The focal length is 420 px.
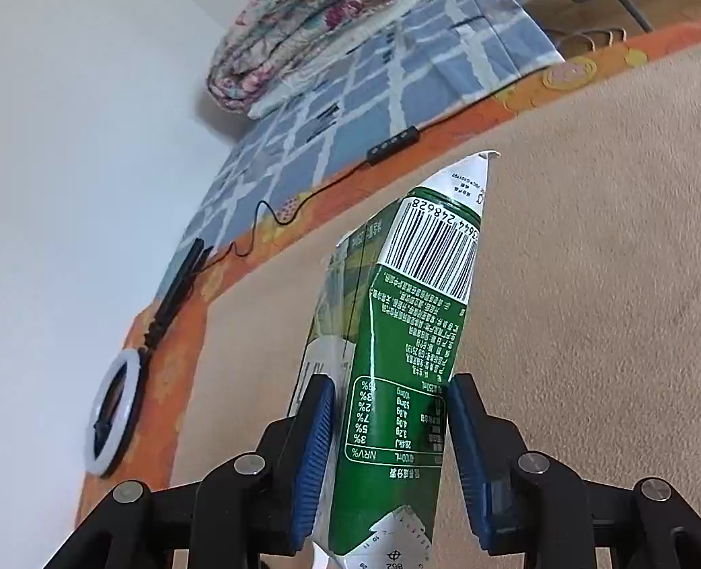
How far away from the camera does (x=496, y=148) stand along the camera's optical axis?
0.312 meters

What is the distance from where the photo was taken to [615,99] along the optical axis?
0.831 ft

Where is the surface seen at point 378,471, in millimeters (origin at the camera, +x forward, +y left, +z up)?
(98, -6, -48)

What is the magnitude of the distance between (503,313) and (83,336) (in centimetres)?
89.5

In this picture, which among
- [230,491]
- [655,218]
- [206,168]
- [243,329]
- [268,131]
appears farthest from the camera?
[206,168]

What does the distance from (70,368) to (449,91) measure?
0.900m

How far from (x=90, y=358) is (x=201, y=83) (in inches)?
40.77

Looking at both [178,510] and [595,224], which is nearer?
[178,510]

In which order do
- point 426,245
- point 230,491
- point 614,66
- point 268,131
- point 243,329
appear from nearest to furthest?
point 230,491 < point 426,245 < point 614,66 < point 243,329 < point 268,131

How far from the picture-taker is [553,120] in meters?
0.286

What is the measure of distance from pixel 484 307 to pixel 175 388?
442mm

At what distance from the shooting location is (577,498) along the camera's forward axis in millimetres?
61

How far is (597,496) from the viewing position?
6.6 cm

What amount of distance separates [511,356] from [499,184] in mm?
142

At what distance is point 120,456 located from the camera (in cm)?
54.8

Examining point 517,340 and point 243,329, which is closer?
point 517,340

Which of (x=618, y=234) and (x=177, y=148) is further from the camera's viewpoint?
(x=177, y=148)

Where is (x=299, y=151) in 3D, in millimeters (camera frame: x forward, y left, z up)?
(781, 104, 259)

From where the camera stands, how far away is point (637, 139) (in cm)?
22.8

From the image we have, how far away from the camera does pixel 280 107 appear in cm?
117.8

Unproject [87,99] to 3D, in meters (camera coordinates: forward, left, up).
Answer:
(0.930, 0.774, 0.522)

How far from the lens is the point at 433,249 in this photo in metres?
0.117

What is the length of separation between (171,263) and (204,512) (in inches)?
42.03
